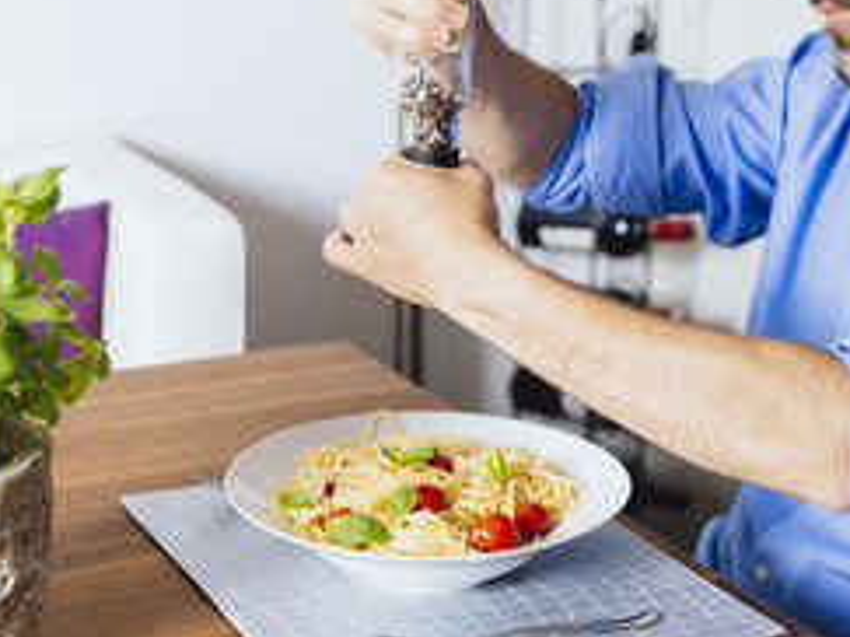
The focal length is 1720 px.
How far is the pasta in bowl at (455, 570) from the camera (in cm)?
122.5
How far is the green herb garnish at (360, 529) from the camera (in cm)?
113.4
